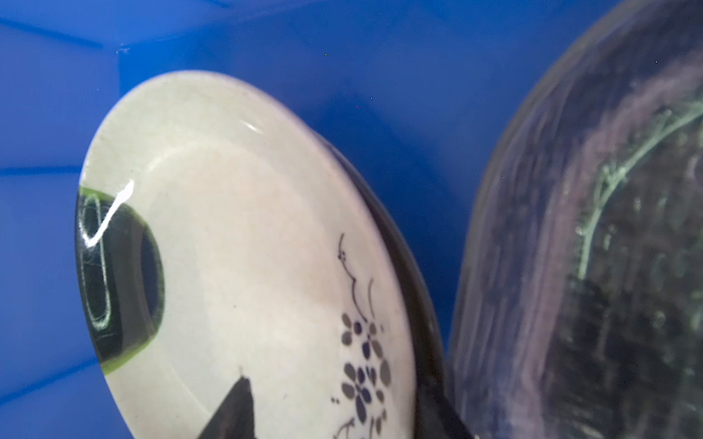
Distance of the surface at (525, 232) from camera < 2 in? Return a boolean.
False
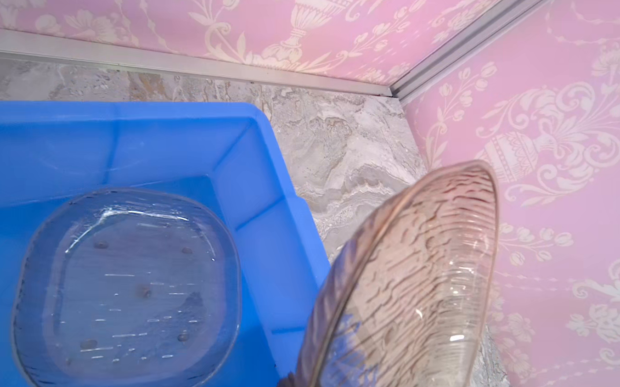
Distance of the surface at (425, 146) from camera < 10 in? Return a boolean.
False
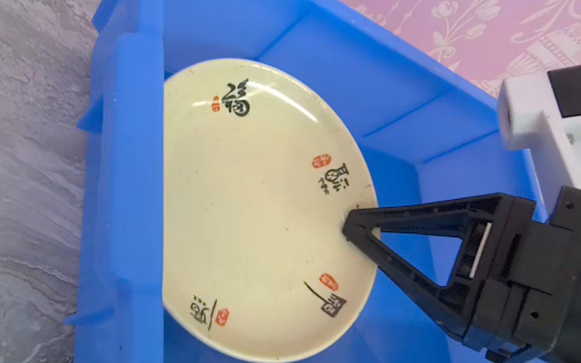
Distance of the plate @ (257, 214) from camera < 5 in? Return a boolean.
False
